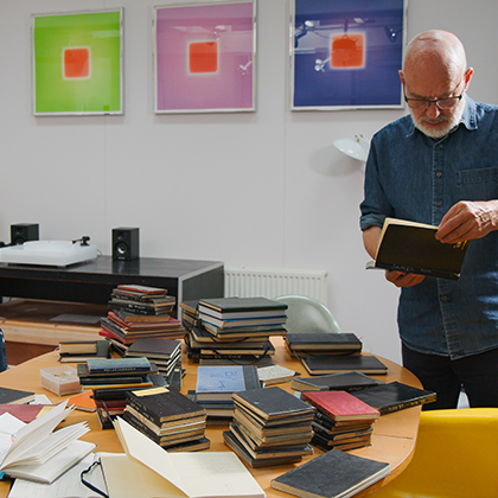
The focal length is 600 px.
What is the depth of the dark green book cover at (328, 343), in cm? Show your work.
Edges: (285, 341), (361, 341)
True span ≈ 24.2 cm
Span in the image = 361 - 285 = 76 px
Depth = focal length * true span / span in the image = 600 * 24.2 / 76 = 191.1 cm
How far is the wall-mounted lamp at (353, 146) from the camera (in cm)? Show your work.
Edges: (333, 141), (367, 157)
True span ≈ 22.1 cm
Span in the image = sqrt((367 - 333)^2 + (157 - 141)^2) = 38 px
Depth = focal length * true span / span in the image = 600 * 22.1 / 38 = 348.9 cm
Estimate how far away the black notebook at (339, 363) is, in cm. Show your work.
Edges: (303, 365), (384, 364)
True span ≈ 24.6 cm
Span in the image = sqrt((384 - 303)^2 + (365 - 364)^2) = 81 px
Depth = focal length * true span / span in the image = 600 * 24.6 / 81 = 182.2 cm
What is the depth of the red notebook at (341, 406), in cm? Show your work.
Edges: (302, 394), (379, 415)
True span ≈ 17.5 cm
Span in the image = sqrt((379 - 302)^2 + (415 - 394)^2) = 80 px
Depth = focal length * true span / span in the image = 600 * 17.5 / 80 = 131.2 cm
